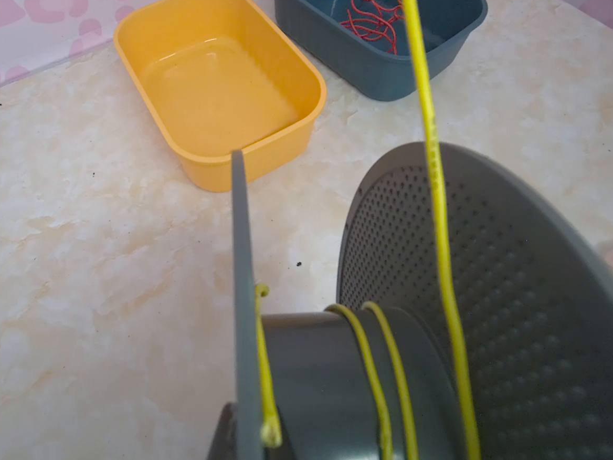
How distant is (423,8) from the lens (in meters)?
0.48

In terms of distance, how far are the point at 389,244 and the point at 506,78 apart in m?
0.42

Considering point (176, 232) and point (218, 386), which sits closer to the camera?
point (218, 386)

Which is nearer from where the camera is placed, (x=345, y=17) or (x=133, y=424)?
(x=133, y=424)

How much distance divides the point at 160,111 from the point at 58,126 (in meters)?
0.12

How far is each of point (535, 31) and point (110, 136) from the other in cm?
55.8

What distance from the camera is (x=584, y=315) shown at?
0.07 m

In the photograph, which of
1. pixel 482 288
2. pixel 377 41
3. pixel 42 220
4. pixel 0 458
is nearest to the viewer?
pixel 482 288

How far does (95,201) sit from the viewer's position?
338 mm

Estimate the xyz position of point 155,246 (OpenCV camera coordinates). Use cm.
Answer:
(-14.8, 1.5, 32.3)

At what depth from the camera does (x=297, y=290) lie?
0.32 m

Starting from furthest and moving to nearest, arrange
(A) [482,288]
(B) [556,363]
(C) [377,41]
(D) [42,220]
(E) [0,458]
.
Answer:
(C) [377,41] → (D) [42,220] → (E) [0,458] → (A) [482,288] → (B) [556,363]

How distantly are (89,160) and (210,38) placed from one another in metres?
0.22

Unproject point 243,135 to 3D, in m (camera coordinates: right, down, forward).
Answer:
(-0.074, -0.100, 0.390)

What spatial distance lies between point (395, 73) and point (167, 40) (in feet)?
0.91

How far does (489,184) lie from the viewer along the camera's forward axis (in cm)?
9.8

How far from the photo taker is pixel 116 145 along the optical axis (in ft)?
1.22

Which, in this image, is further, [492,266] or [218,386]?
[218,386]

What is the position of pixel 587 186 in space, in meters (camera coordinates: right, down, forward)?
(0.273, -0.041, 0.401)

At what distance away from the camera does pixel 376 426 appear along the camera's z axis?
0.10 metres

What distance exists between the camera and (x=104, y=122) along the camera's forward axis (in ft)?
1.26

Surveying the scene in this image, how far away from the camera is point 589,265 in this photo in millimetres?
75
